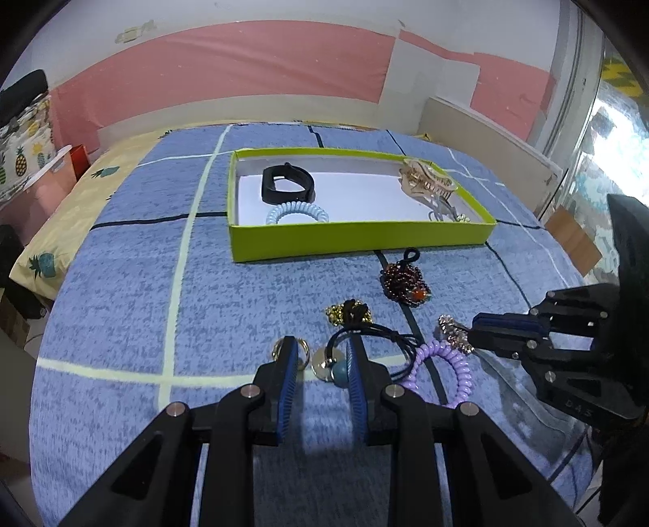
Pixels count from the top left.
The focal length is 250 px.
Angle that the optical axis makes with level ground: 45°
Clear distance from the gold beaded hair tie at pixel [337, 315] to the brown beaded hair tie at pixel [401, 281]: 27 millimeters
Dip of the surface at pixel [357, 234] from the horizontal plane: 90°
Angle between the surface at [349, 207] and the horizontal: 1°
